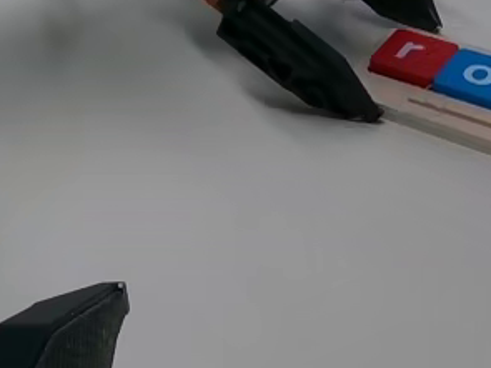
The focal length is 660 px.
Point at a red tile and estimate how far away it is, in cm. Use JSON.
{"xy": [411, 57], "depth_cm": 28.1}
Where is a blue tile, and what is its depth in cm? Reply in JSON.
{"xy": [478, 79], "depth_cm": 27.0}
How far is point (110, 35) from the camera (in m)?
0.323
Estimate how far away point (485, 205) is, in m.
0.237
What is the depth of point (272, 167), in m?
0.255
